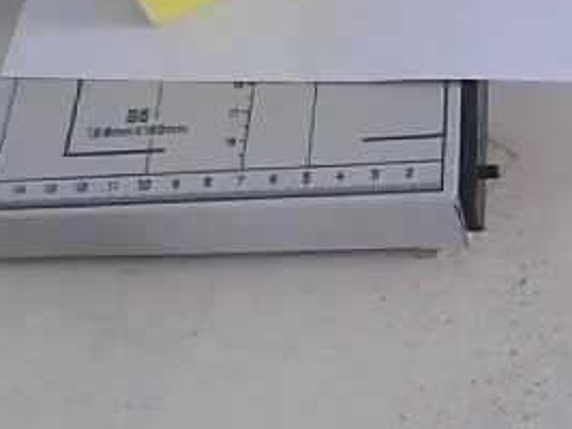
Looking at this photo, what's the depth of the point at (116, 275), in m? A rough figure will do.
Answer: 0.35 meters
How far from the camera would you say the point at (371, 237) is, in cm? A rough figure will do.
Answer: 31 centimeters
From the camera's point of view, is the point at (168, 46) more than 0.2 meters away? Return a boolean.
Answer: True
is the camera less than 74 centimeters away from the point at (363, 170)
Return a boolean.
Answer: True
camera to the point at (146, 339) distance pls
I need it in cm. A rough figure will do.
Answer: 34 centimeters
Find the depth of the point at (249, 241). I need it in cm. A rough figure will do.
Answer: 32 centimeters
